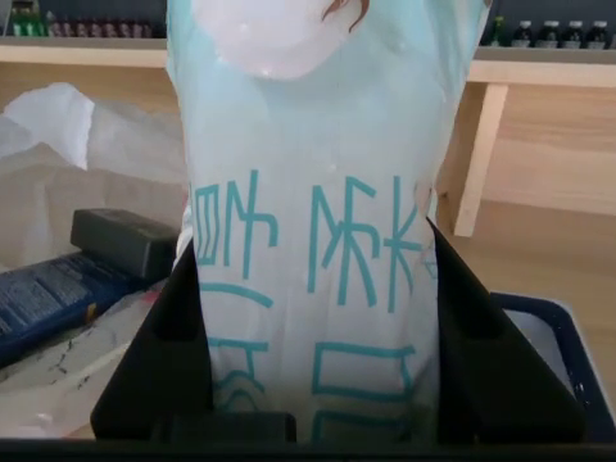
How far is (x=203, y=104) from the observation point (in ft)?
0.259

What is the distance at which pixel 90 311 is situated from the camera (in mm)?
306

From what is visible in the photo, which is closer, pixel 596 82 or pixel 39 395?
pixel 39 395

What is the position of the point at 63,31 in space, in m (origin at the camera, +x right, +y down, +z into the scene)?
(-1.093, -0.895, 1.824)

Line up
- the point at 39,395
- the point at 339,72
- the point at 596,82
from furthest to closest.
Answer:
1. the point at 596,82
2. the point at 39,395
3. the point at 339,72

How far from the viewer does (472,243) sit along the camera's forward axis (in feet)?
1.441

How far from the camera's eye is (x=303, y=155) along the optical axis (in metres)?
0.075

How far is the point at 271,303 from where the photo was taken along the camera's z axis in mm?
77

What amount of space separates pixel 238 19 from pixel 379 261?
5.0 centimetres

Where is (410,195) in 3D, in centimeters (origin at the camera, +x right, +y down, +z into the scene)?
(1.8, -0.6, 7.8)

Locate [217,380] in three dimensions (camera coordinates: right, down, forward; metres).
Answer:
(-0.017, 0.029, 0.080)

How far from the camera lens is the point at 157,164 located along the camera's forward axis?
0.301 meters

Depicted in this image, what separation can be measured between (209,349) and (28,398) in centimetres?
19.6

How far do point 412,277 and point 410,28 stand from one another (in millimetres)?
45

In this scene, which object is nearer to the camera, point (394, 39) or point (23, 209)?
point (394, 39)

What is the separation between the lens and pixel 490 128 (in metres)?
0.388

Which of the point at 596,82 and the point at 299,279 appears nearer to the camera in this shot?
the point at 299,279

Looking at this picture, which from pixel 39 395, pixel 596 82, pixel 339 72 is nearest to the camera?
pixel 339 72

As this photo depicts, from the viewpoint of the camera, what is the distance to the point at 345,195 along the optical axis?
75 millimetres

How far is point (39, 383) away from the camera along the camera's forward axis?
0.760 feet

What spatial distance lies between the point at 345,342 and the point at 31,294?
0.296m

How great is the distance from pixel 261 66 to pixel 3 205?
392 millimetres

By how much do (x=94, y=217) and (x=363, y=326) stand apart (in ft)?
1.102
